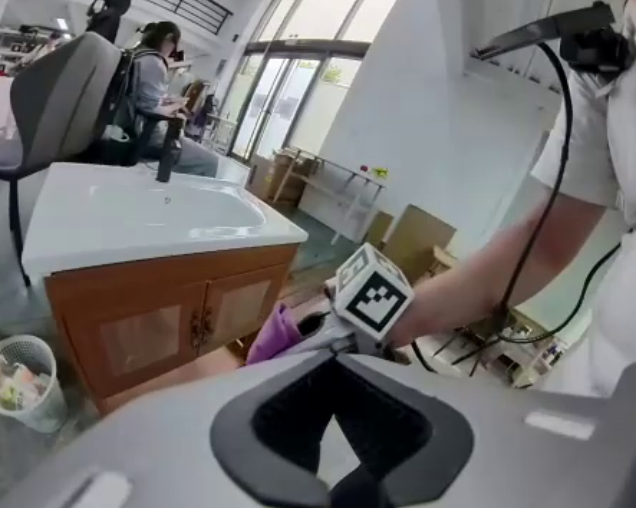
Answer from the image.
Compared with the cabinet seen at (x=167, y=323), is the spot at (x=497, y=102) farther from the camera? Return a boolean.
true
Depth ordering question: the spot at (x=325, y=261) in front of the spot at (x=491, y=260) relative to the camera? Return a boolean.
false
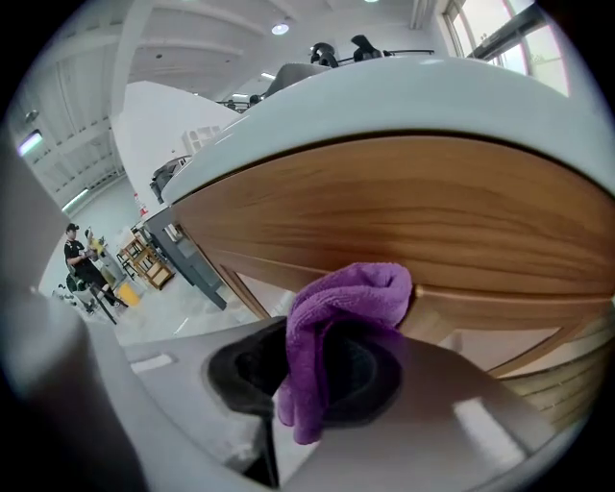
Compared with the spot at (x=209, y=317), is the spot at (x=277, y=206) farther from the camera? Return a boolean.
false
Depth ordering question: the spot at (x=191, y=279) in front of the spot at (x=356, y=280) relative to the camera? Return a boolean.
false
